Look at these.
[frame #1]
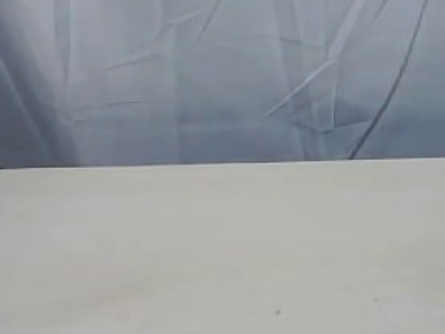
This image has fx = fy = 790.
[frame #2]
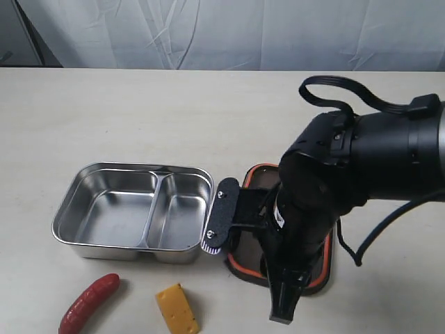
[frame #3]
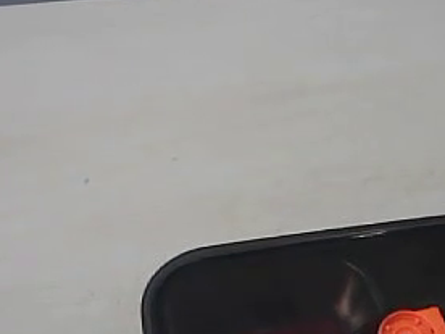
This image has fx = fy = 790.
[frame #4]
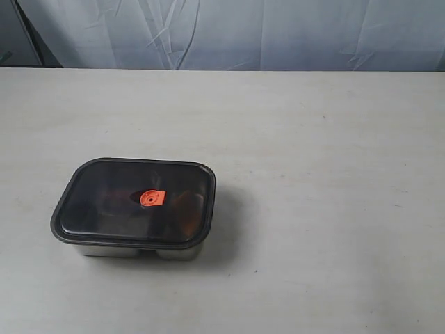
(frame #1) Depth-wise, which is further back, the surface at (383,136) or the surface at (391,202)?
the surface at (383,136)

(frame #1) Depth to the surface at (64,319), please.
~48.4cm

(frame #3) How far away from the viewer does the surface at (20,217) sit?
~52.8cm

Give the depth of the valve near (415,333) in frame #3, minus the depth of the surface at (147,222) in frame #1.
-19.7cm

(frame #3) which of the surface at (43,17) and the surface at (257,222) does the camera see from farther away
the surface at (43,17)

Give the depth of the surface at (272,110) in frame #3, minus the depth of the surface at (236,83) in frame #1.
-14.2cm

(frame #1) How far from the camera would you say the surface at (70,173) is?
~67.4cm

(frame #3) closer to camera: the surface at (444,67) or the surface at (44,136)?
the surface at (44,136)

